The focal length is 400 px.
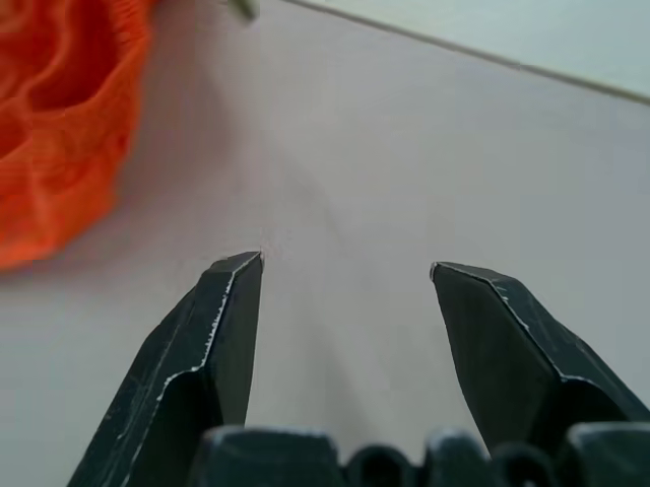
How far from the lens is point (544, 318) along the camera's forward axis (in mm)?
66

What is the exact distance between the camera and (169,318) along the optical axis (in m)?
0.067

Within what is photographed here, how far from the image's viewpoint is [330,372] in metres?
0.147

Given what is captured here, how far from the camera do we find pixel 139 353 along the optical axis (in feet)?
0.203

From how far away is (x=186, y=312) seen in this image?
2.63 inches

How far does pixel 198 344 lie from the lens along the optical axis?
0.061 metres

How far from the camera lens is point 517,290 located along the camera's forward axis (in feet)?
0.237

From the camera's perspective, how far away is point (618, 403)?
0.185 ft

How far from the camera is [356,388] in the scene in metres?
0.144

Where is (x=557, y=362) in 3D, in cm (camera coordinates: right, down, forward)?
(3.6, 1.8, 5.9)
